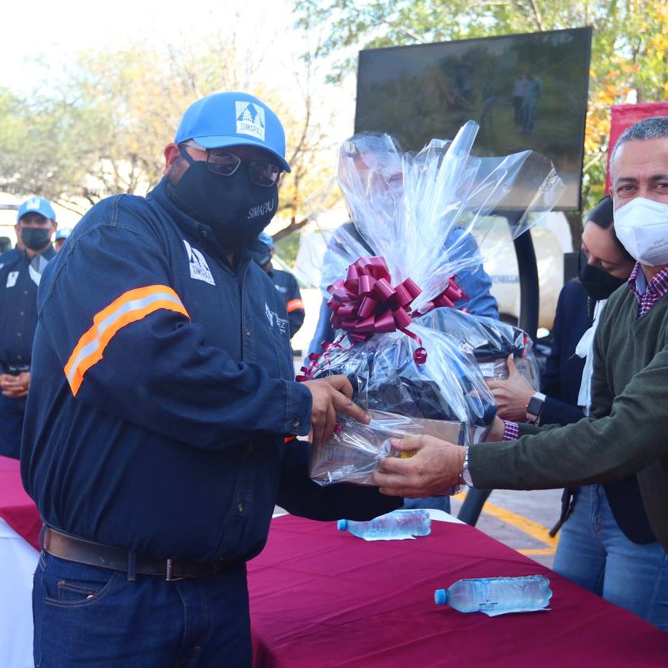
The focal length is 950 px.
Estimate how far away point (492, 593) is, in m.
2.619
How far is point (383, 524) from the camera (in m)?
3.457
